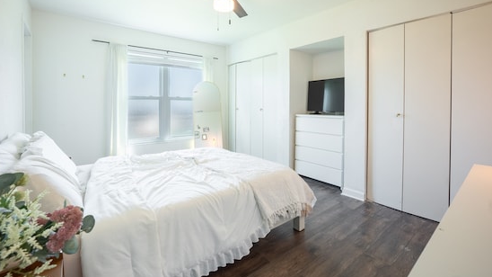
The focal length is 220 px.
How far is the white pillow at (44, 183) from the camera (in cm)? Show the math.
Edge pixels: (14, 166), (83, 206)
Real size ≈ 41.0 cm
Size in pixels = sqrt((83 - 14)^2 + (206 - 166)^2) = 80 px
Distance from the camera = focal length * real size / size in pixels = 220 * 41.0 / 80 = 112.8 cm
